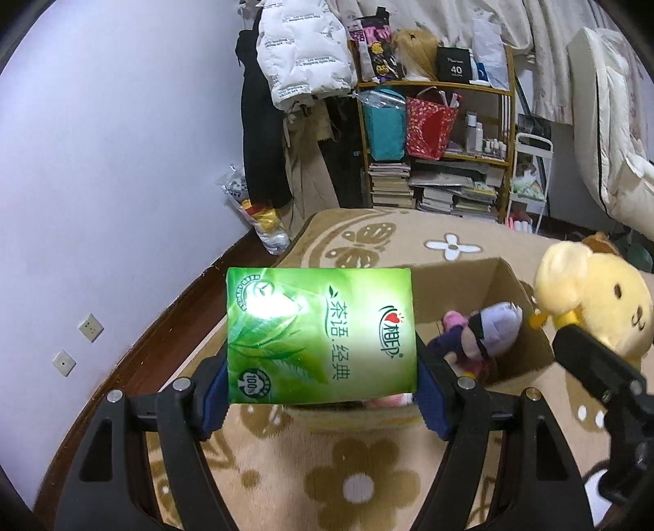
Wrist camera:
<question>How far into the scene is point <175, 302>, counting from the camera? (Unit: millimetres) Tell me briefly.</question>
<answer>Somewhere near 1006 mm.</answer>
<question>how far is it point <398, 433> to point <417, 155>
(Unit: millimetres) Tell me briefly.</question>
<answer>Approximately 1001 mm.</answer>
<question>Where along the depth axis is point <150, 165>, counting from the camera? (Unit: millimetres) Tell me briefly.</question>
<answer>Roughly 763 mm from the viewpoint.</answer>
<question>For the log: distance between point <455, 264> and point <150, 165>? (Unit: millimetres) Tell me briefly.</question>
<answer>About 1050 mm apart.</answer>
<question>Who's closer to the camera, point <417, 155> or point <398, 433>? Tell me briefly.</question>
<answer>Point <398, 433>, by the look of it.</answer>
